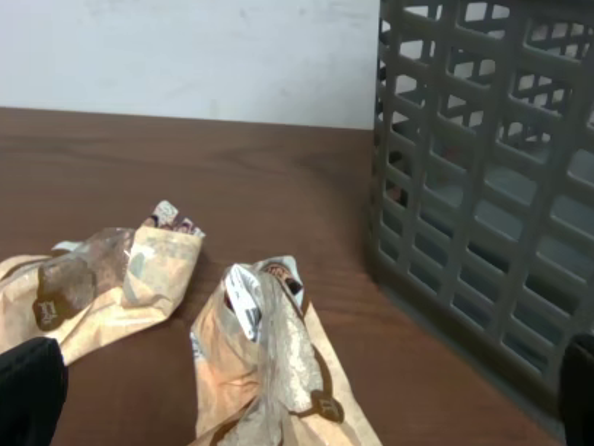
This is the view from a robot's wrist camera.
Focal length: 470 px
[request] How far above or below the gripper's pointing line does the beige snack packet seen at column 280, row 411 sit in the in-hand camera?
A. up by 13 centimeters
B. down by 13 centimeters
[reply] B
[request] fingertips to the basket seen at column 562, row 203 under 23 centimeters?
A. Yes
B. No
[reply] A
[request] how far is the beige snack packet seen at column 280, row 411 in front of gripper along the direction its pointing
A. 5 centimeters
B. 2 centimeters
C. 10 centimeters
[reply] C
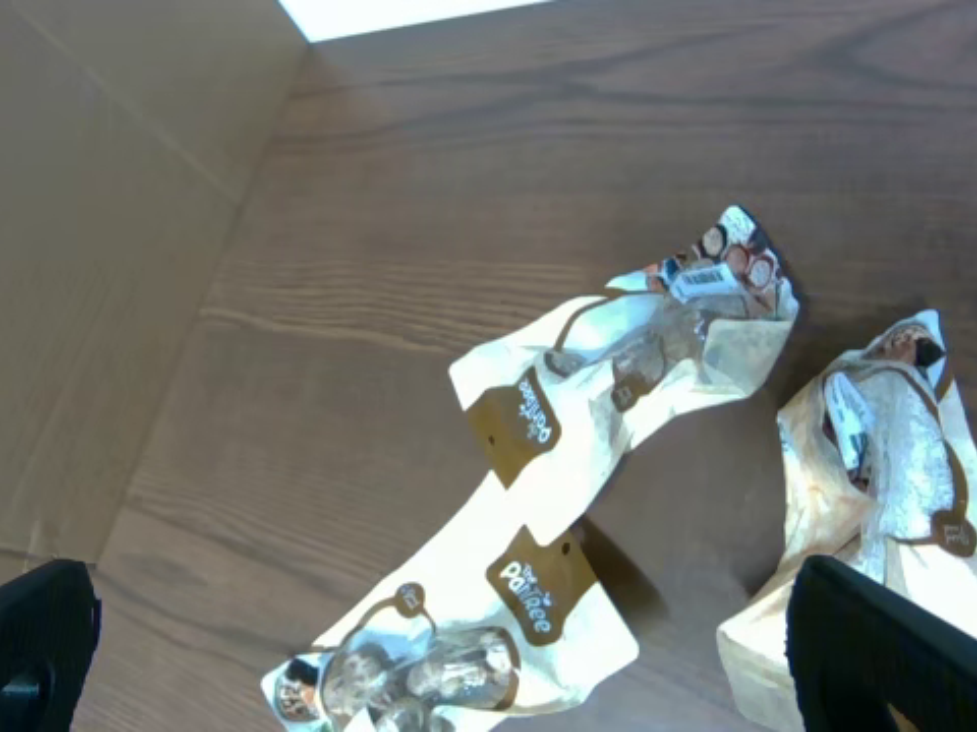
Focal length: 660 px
[request] fingertips to the beige snack packet seen at column 658, row 348 under 60 centimeters?
A. Yes
B. No
[reply] A
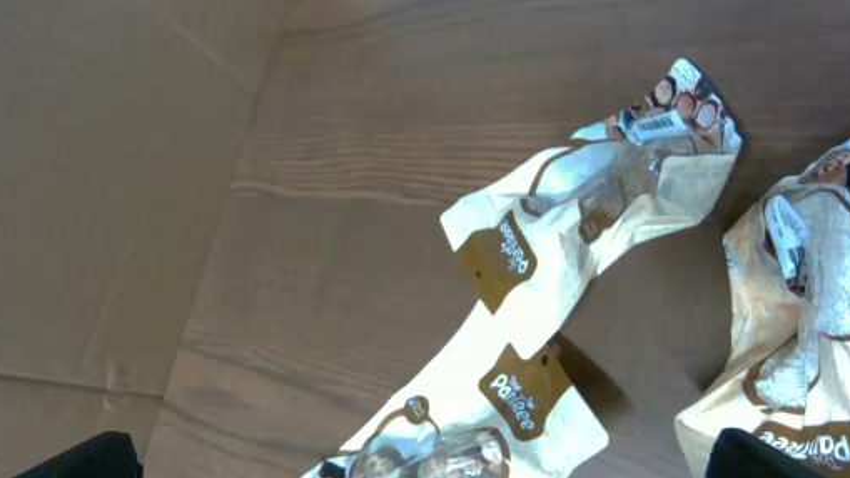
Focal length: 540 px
[request] fingertips to the beige snack packet seen at column 815, row 388 under 48 centimeters?
A. No
B. Yes
[reply] B
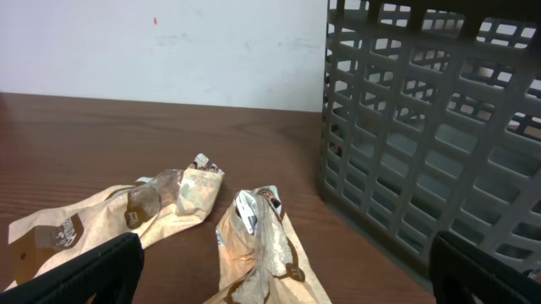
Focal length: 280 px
[request] fingertips to the basket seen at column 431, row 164 under 10 centimeters?
A. Yes
B. No
[reply] B
